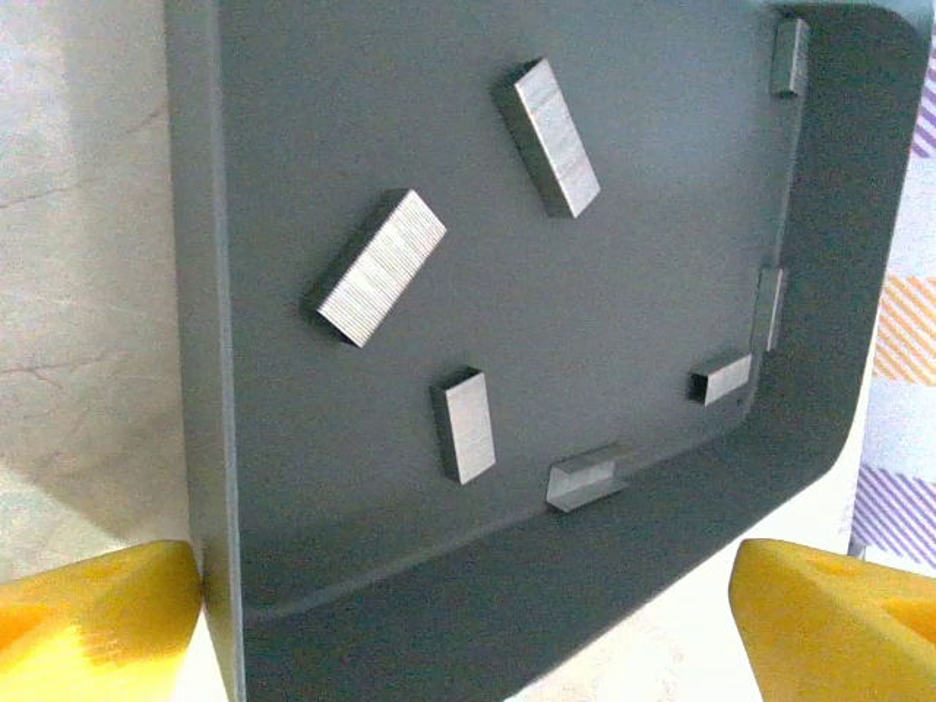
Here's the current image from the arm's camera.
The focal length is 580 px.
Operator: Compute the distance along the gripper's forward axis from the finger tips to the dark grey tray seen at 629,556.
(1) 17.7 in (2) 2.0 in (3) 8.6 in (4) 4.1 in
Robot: (2) 2.0 in
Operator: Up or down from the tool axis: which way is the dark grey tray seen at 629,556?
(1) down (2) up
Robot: (1) down
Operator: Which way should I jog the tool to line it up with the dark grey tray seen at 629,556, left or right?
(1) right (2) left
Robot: (1) right
